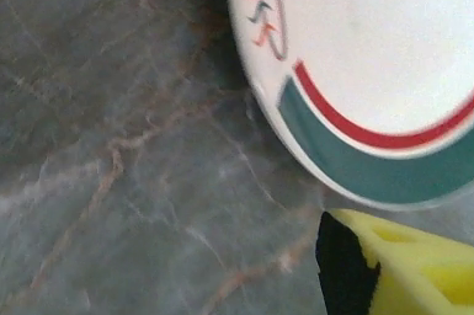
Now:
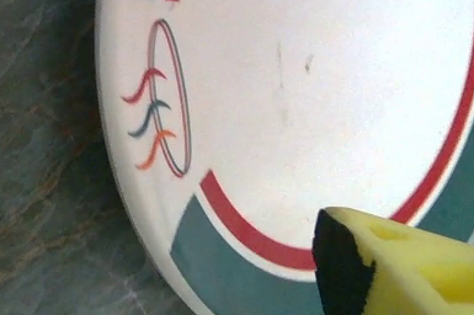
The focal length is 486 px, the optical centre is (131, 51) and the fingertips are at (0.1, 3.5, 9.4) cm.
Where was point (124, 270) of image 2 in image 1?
[238, 137]
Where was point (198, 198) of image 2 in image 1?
[293, 79]
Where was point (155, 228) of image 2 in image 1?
[267, 87]
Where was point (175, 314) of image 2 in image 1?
[274, 176]
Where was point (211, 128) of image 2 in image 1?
[301, 28]
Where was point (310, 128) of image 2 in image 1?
[377, 36]
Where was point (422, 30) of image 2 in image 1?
out of view
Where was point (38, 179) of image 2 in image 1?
[180, 62]
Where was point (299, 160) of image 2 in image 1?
[369, 60]
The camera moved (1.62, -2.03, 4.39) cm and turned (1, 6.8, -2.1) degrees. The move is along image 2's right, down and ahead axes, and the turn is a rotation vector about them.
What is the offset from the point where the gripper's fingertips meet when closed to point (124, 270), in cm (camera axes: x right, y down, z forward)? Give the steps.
In image 1: (238, 137)
Lens distortion: small
Without the rotation = (238, 137) rotated by (-1, -6.8, 2.1) degrees = (176, 147)
Parallax in y = 147 - 270 = -123 px
Pixels from centre = 147 - 51 = 96 px
Depth = (focal length * move down - pixels from centre * move ahead) / parallax = (486 * (-2.03) - 96 * 4.39) / (-123) = (-986.58 - 421.44) / (-123) = -1408.02 / (-123) = 11.4 cm
Right of the camera = (x - centre x) * depth / focal length = (124 - 131) * 11.4 / 486 = -0.2 cm
Down from the camera = (y - centre y) * depth / focal length = (270 - 51) * 11.4 / 486 = 5.1 cm
Offset = (right, down, depth) - fingertips = (-0.2, 5.1, 11.4) - (0.1, 3.5, 9.4) = (-0.3, 1.6, 2.0) cm
Between the fingers? no
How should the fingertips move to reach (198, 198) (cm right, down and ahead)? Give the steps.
In image 1: (293, 79)
Lens distortion: small
Without the rotation = (293, 79) rotated by (-1, -6.8, 2.1) degrees = (230, 91)
Parallax in y = 91 - 198 = -107 px
Pixels from centre = 91 - 51 = 40 px
Depth = (focal length * move down - pixels from centre * move ahead) / parallax = (486 * (-2.03) - 40 * 4.39) / (-107) = (-986.58 - 175.6) / (-107) = -1162.18 / (-107) = 10.9 cm
Right of the camera = (x - centre x) * depth / focal length = (198 - 131) * 10.9 / 486 = 1.5 cm
Down from the camera = (y - centre y) * depth / focal length = (198 - 51) * 10.9 / 486 = 3.3 cm
Offset = (right, down, depth) - fingertips = (1.5, 3.3, 10.9) - (0.1, 3.5, 9.4) = (1.4, -0.2, 1.5) cm
Between the fingers? maybe
